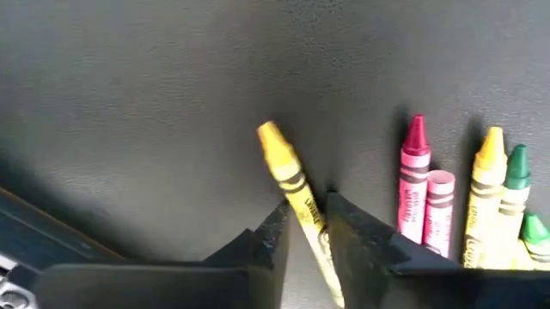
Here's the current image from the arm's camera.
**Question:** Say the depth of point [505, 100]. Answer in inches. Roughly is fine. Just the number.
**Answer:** 3

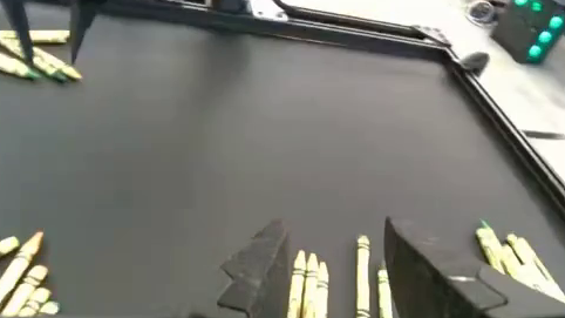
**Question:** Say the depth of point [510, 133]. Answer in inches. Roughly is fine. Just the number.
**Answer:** 19

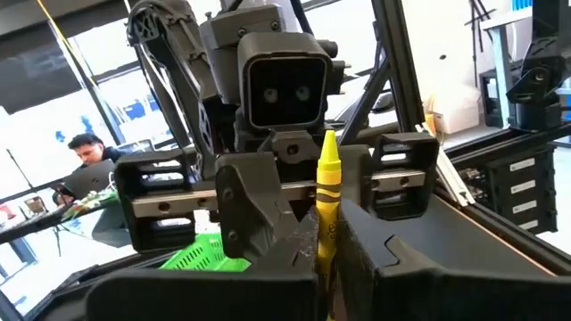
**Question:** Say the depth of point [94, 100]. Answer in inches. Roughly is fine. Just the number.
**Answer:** 114

